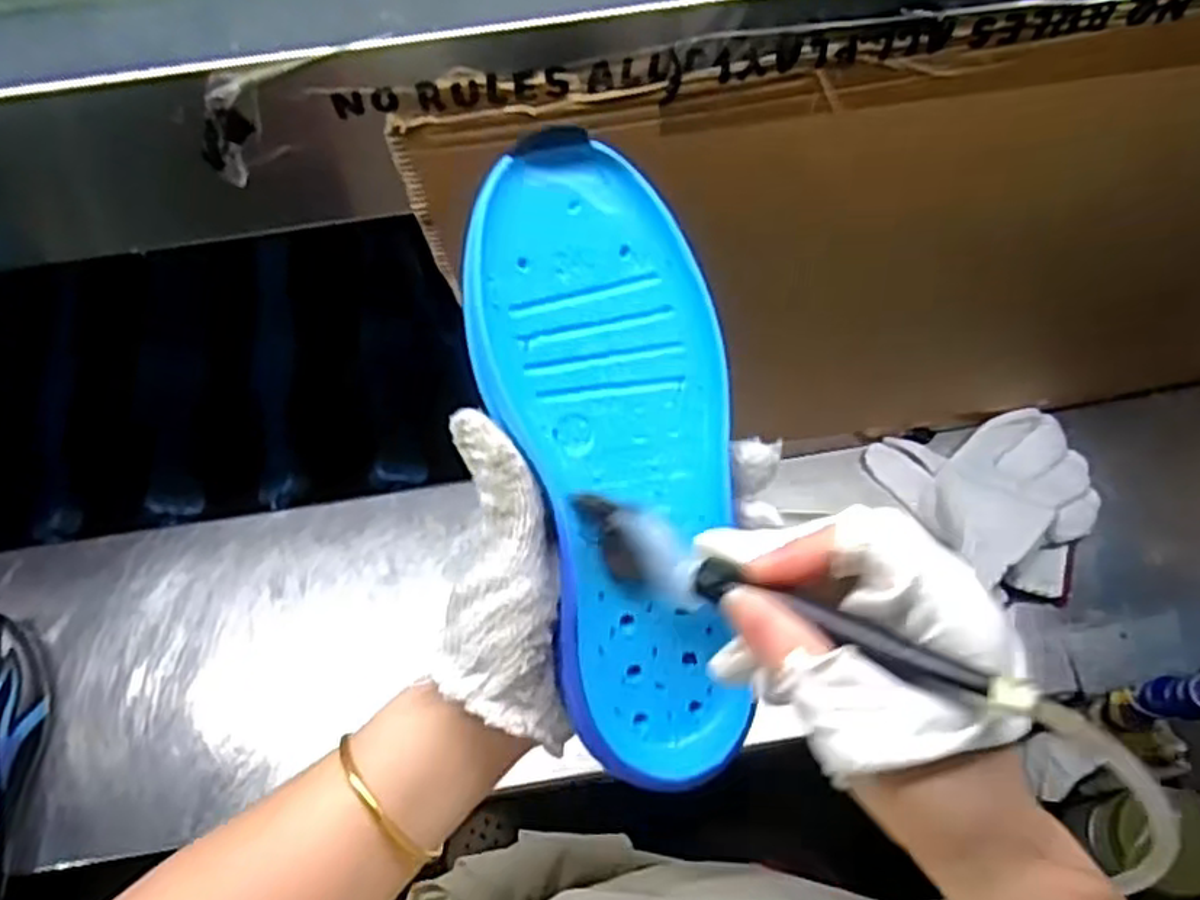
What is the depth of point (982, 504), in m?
0.653
